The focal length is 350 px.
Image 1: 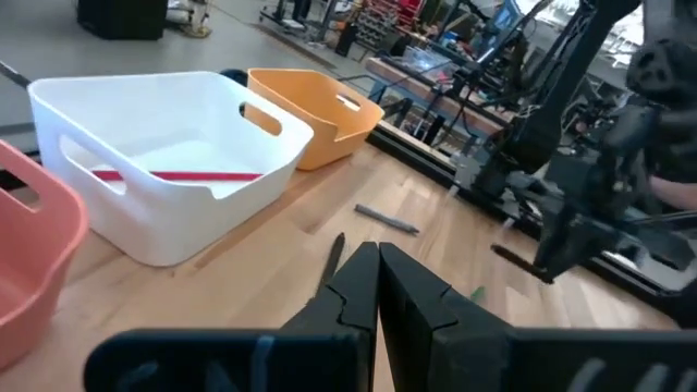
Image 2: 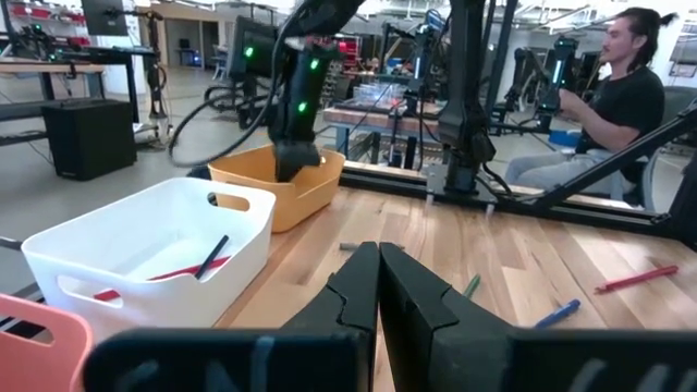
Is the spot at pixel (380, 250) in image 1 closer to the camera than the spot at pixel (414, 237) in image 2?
yes
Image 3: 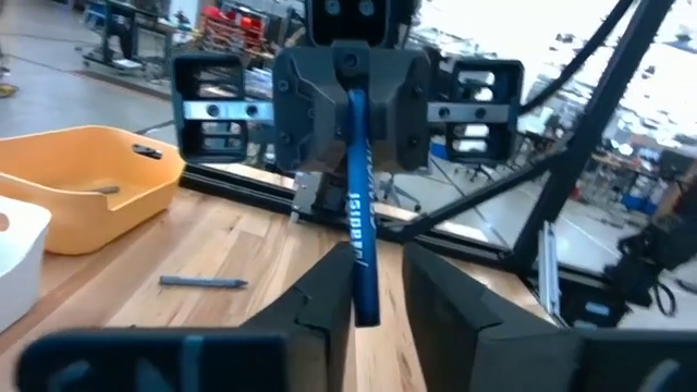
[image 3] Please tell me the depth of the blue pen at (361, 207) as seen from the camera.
around 11.3 cm
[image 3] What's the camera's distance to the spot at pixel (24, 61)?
around 399.5 cm
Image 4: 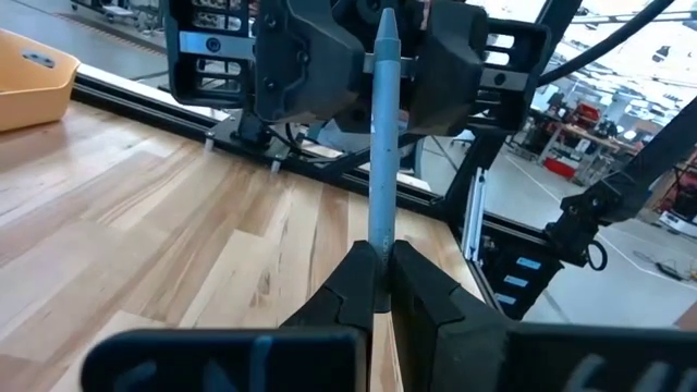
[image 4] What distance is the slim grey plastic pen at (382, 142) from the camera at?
around 10.9 cm
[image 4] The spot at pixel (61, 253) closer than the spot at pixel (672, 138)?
yes
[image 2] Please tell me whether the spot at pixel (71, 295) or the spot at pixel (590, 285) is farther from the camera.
the spot at pixel (590, 285)
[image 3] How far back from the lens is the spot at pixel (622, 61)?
around 51.0 cm
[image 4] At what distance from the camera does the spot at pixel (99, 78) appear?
around 59.1 cm
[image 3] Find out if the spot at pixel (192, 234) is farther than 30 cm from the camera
yes
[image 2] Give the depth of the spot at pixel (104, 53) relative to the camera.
around 340.8 cm
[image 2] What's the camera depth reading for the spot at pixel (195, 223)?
around 44.1 cm
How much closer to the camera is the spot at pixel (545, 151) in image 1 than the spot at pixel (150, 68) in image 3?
428.6 cm
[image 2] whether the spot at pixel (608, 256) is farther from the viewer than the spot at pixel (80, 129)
no
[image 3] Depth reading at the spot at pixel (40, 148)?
around 41.2 cm
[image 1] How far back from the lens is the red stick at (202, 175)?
around 35.3 cm
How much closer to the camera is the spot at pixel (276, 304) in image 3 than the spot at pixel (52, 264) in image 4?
20.4 cm
